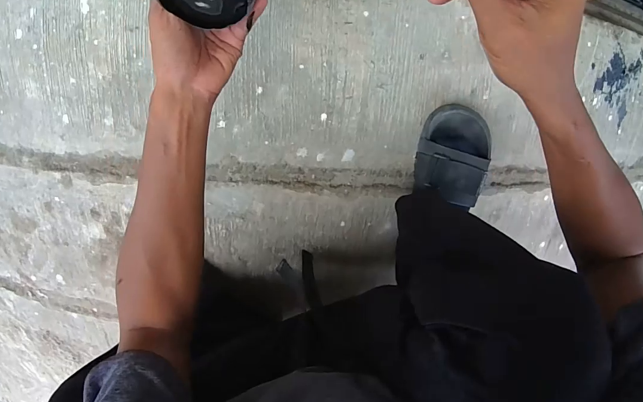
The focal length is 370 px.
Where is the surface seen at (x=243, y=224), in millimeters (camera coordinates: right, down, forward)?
(-120, 38, 564)

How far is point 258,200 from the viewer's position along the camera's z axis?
54.7 cm

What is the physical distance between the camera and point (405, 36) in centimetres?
45.0

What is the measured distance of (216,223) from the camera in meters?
0.559

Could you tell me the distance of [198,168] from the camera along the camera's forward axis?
0.311 metres

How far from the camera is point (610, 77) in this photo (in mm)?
512

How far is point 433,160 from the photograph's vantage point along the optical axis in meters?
0.494

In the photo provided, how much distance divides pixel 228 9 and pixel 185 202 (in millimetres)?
168

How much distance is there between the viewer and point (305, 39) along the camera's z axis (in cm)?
44.0

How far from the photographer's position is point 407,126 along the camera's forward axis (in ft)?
1.684

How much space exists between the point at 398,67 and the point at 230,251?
1.258ft

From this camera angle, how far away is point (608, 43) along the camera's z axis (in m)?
0.479

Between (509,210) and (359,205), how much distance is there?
287 millimetres

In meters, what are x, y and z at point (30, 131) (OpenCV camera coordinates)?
(-0.464, -0.090, 0.447)

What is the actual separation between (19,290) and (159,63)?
733mm

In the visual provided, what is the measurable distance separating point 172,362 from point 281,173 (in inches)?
12.56

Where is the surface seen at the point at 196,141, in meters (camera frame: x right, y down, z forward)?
(-0.107, -0.049, 0.300)
